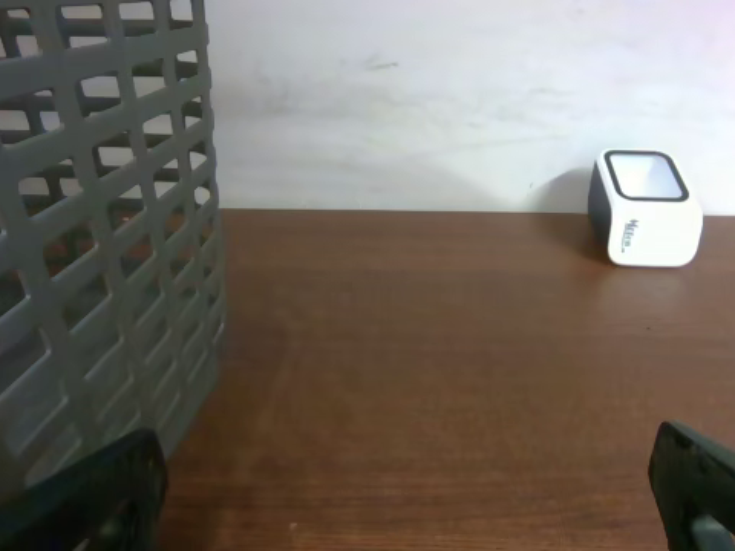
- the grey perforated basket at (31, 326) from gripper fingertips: 14.1 centimeters
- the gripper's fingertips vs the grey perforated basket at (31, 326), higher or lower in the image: lower
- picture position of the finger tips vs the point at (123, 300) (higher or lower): lower
